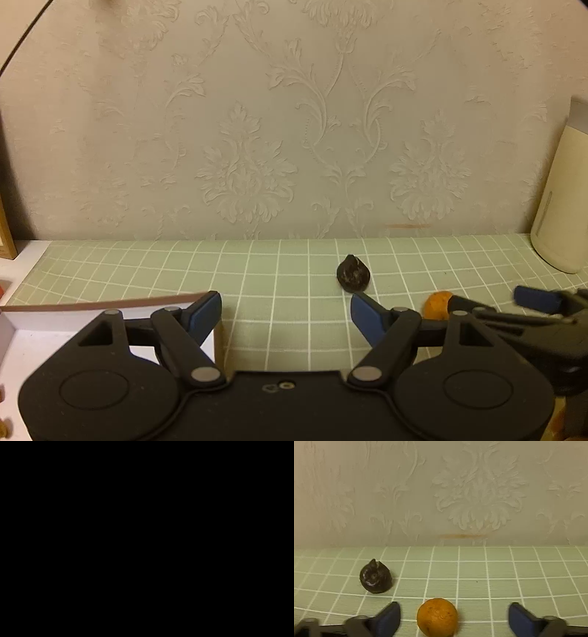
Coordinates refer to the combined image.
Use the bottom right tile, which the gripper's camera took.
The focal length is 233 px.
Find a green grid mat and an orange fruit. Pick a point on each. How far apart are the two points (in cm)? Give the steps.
Green grid mat: at (517, 572), depth ~ 29.6 cm
Orange fruit: at (437, 617), depth ~ 20.1 cm
Difference in the image plane ~ 10.2 cm
Depth difference = 29.6 - 20.1 = 9.5 cm
Straight-line distance = sqrt(difference in the image plane**2 + depth difference**2) = sqrt(10.2**2 + 9.5**2) = 13.9 cm
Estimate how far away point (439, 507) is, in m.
0.345
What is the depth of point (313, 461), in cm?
30.3
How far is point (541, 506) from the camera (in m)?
0.338
